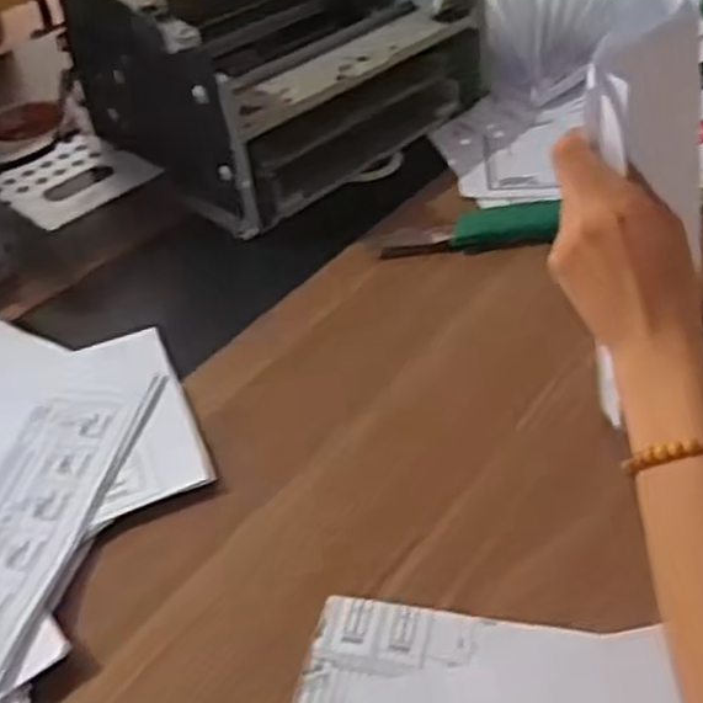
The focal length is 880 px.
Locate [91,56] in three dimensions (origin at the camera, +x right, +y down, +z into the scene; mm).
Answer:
(-209, -240, 724)

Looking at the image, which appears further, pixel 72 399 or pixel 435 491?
pixel 72 399

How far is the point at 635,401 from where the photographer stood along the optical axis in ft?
1.317

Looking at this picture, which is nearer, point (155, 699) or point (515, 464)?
point (155, 699)

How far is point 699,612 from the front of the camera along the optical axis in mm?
354

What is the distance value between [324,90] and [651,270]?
15.07 inches

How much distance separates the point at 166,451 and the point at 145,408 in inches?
1.61

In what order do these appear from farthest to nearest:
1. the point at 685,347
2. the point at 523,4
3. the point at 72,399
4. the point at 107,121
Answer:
the point at 523,4, the point at 107,121, the point at 72,399, the point at 685,347

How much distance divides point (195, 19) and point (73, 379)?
381 millimetres

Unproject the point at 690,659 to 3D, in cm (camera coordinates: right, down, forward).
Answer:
(13.6, 12.3, 35.3)

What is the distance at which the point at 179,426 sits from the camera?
1.787 feet

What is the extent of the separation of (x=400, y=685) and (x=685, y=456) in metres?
0.165

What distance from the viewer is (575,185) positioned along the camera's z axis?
411 millimetres

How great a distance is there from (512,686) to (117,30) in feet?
1.834

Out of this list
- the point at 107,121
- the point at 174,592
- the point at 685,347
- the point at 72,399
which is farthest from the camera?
the point at 107,121

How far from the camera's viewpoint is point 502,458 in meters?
0.502

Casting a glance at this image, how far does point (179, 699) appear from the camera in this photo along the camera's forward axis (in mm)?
434

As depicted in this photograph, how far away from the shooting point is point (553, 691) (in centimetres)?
40.0

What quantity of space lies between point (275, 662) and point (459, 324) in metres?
0.246

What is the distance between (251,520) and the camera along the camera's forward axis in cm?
49.6

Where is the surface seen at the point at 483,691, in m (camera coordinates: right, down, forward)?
(0.060, 0.152, 0.407)

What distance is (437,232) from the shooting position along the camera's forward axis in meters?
0.684

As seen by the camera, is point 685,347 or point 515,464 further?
point 515,464
